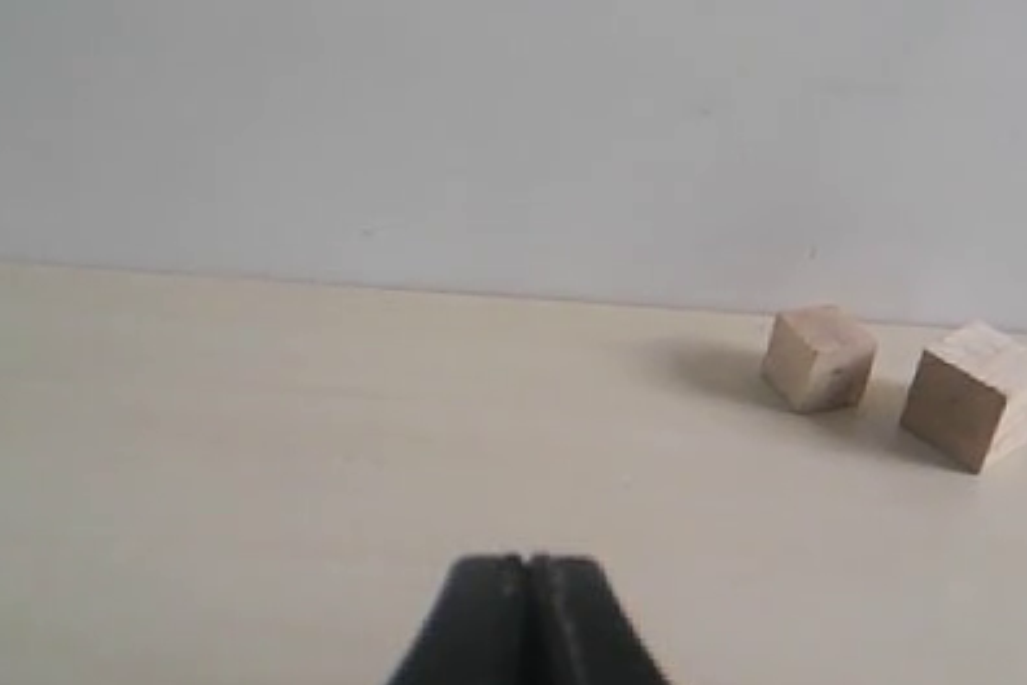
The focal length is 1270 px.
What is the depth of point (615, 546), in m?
0.571
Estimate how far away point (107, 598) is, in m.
0.514
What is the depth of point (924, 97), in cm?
67.7
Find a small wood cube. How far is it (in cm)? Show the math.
Location: (981, 387)
Opposite edges: (947, 454), (1006, 336)
Size in the image = sqrt((1006 - 947)^2 + (454 - 336)^2) = 132 px
Physical size ≈ 6.9 cm
Distance from the camera = focal length * physical size / size in the image = 1270 * 6.9 / 132 = 66.4 cm
